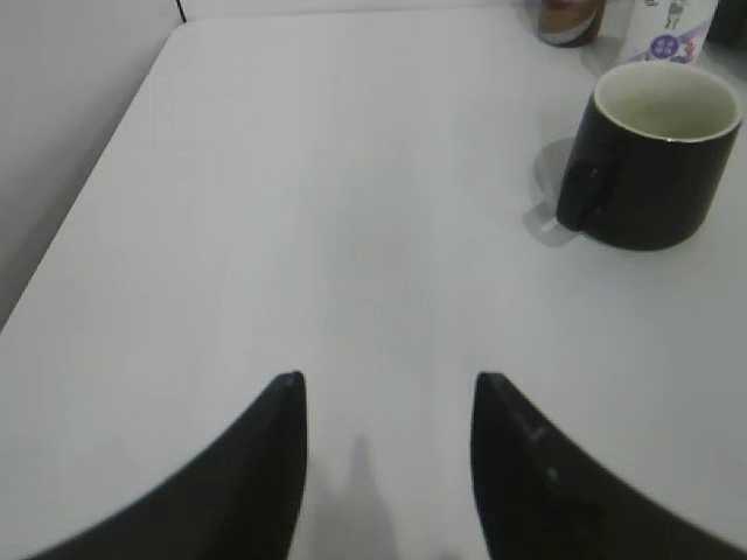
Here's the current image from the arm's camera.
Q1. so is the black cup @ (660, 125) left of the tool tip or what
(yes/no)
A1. no

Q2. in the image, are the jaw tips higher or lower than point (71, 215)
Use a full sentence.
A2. The jaw tips are lower in the image.

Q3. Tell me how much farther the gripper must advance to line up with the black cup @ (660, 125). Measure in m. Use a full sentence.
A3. Counting only the direction the gripper points, the black cup @ (660, 125) is ahead of the jaw tips by 0.279 metres.

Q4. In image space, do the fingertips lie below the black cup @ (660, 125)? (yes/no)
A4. Yes.

